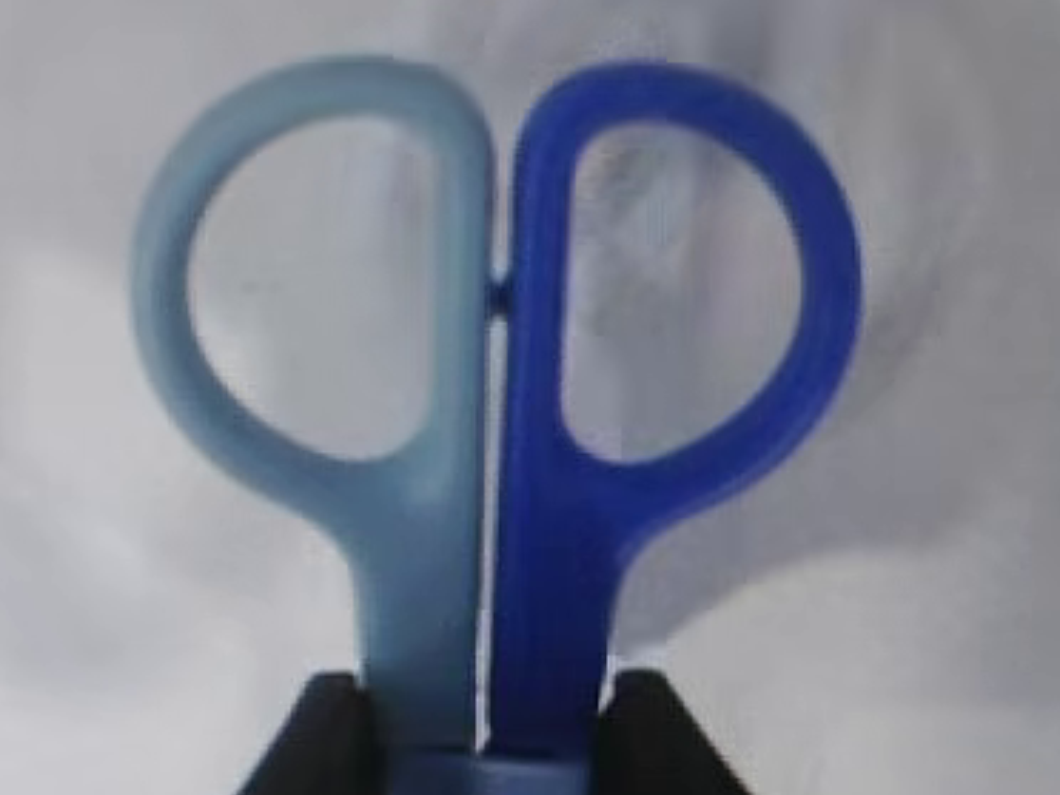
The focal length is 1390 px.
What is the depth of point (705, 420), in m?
0.13
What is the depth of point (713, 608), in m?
0.14
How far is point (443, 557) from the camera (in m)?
0.11
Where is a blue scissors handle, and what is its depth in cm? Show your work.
Location: (577, 514)
Edges: (505, 405), (816, 421)
Span in pixels = √((816 - 505)² + (421 - 405)²) = 311 px
Physical span ≈ 2.4 cm
Depth = focal length · physical span / span in pixels = 1390 · 2.4 / 311 = 10.7 cm
